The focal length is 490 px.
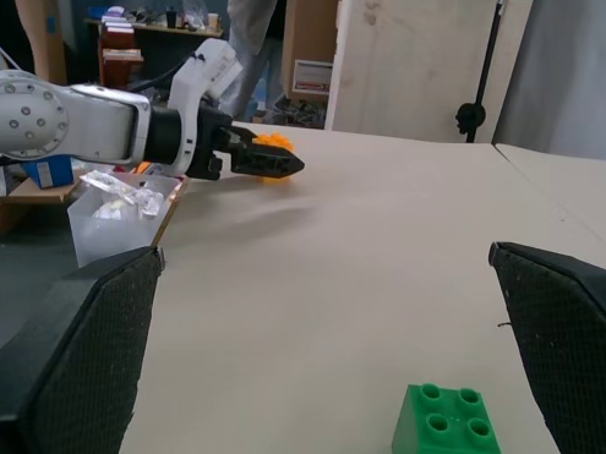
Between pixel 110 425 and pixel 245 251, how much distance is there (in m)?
0.284

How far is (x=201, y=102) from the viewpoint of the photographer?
15.89 inches

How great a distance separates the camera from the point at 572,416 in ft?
0.243

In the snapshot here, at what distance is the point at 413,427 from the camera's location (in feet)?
0.614

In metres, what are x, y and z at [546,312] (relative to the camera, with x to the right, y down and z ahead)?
(0.042, 0.015, 0.082)

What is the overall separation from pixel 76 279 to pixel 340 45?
1242 millimetres

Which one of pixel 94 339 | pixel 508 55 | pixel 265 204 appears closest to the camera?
pixel 94 339

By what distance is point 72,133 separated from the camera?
349 millimetres

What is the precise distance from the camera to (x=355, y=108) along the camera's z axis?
48.49 inches

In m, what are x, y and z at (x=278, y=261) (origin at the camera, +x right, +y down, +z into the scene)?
(-0.018, 0.024, 0.350)

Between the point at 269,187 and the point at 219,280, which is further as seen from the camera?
the point at 269,187

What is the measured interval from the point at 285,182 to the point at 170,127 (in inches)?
5.51

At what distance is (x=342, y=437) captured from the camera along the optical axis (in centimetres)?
21.9

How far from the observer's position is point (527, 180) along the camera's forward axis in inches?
23.07

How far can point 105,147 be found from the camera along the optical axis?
14.50 inches

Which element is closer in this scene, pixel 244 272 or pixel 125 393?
pixel 125 393

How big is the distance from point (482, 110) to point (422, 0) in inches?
11.54

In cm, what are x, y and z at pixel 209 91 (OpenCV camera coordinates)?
(-7.9, -11.6, 41.1)

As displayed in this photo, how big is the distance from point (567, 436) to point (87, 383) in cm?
7.3

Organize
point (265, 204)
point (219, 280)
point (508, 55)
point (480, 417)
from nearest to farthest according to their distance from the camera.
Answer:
point (480, 417) < point (219, 280) < point (265, 204) < point (508, 55)

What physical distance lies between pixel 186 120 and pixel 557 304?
354mm

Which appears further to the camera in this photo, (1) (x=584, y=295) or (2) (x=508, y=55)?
(2) (x=508, y=55)

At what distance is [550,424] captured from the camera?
0.264 ft
